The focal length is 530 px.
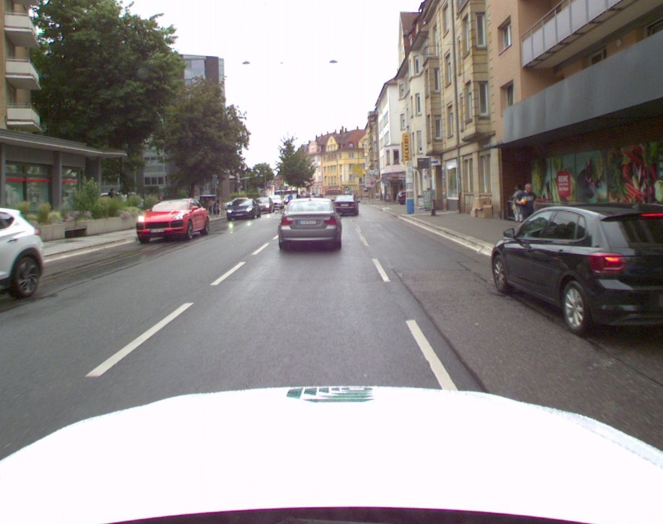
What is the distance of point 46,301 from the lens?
338 inches

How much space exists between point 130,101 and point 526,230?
118 feet

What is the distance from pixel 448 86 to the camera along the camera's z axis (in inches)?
1284

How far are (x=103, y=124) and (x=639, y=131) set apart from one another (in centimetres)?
3572

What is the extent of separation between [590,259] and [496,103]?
1898cm

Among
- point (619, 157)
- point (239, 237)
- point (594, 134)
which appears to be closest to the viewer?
point (619, 157)

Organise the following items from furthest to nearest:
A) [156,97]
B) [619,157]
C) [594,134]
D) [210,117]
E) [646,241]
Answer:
[210,117]
[156,97]
[594,134]
[619,157]
[646,241]

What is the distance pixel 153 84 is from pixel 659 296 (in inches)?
1577

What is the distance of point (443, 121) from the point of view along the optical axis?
113 feet

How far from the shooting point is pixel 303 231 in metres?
13.5

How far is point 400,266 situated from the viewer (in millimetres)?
11051

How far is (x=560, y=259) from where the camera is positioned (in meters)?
6.31

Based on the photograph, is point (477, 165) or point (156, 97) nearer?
point (477, 165)

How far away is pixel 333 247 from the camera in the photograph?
14.3m

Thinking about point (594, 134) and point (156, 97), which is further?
point (156, 97)

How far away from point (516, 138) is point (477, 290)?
12.1 m

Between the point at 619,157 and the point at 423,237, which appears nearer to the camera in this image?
the point at 619,157

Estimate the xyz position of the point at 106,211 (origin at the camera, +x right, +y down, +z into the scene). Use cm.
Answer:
(-1174, -265, 2703)

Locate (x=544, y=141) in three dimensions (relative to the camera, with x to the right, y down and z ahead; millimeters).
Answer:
(8454, -4799, 20592)

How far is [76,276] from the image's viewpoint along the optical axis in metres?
11.6

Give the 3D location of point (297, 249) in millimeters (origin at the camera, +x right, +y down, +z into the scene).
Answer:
(-914, -382, 14126)

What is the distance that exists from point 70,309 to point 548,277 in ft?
21.6

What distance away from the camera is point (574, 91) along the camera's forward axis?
1376cm
